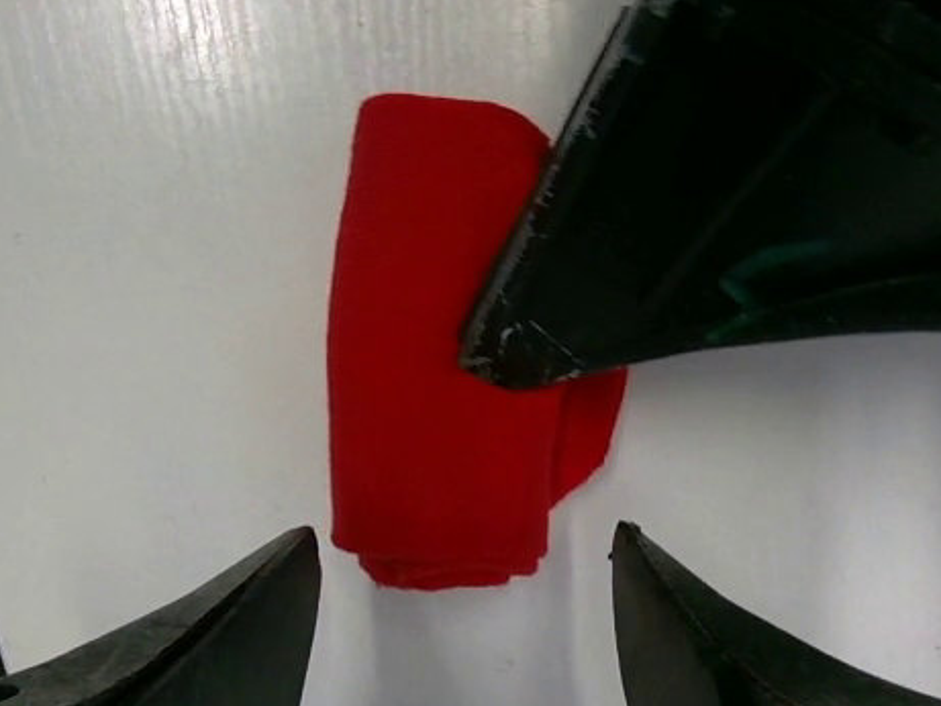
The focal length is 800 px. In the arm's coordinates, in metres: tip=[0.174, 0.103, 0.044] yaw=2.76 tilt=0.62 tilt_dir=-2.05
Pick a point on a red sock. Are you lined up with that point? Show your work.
Red sock: at (454, 466)
Where the gripper would land if lowered straight down: (460, 529)
Offset right in the picture ≈ -0.001 m
Offset up in the picture ≈ 0.011 m
Picture right, in the arm's axes = (cos(yaw), sin(yaw)) = (cos(2.76), sin(2.76)) = (-0.928, 0.372)
Picture up, in the arm's axes = (-sin(yaw), cos(yaw)) = (-0.372, -0.928)
Move = offset right × picture right + offset up × picture up = -0.001 × (-0.928, 0.372) + 0.011 × (-0.372, -0.928) = (-0.003, -0.011) m
Target = tip + move = (0.174, 0.103) + (-0.003, -0.011) = (0.171, 0.092) m
Length of the move = √((-0.003)² + (-0.011)²) = 0.011 m
Lined up (within 0.02 m)? 0.011 < 0.02, so yes
